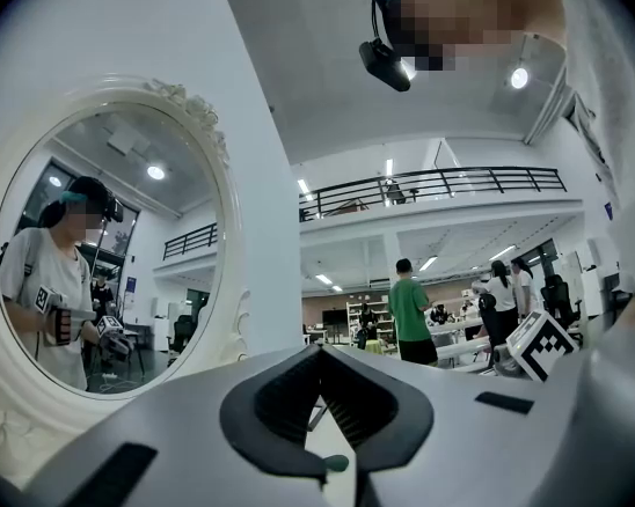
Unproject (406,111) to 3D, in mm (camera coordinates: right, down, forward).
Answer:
(1942, -3131, 2992)

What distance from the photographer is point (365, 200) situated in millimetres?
3292

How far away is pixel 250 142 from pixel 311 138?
386.7 cm

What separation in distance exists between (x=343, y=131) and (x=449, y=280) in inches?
215.82

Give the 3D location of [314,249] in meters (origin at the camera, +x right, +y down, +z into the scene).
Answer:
(-0.055, -0.077, 3.303)

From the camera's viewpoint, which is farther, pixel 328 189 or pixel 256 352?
pixel 328 189

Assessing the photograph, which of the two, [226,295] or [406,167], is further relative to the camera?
[406,167]

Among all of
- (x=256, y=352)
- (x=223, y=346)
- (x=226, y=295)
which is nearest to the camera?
(x=223, y=346)

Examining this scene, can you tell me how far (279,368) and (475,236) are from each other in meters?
4.757

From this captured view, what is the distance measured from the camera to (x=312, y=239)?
3.108 meters

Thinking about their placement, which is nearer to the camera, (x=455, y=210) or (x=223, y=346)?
(x=223, y=346)

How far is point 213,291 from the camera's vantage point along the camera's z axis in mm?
401

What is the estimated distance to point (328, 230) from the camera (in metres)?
3.058

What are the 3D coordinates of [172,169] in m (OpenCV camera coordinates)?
(-3.529, -2.068, 3.294)

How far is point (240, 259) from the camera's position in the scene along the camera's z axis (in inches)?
18.01

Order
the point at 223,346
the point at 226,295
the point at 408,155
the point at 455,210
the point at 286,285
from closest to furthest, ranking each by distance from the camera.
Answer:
1. the point at 223,346
2. the point at 226,295
3. the point at 286,285
4. the point at 455,210
5. the point at 408,155

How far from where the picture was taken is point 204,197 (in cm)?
401.9

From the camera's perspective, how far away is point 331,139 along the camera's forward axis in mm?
3709

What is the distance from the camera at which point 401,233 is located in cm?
293.0

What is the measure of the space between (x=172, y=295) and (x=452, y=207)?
21.334 feet

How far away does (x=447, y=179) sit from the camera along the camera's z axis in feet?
9.953

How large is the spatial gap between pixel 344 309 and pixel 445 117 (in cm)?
626.3

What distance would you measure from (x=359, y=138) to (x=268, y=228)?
4134 millimetres
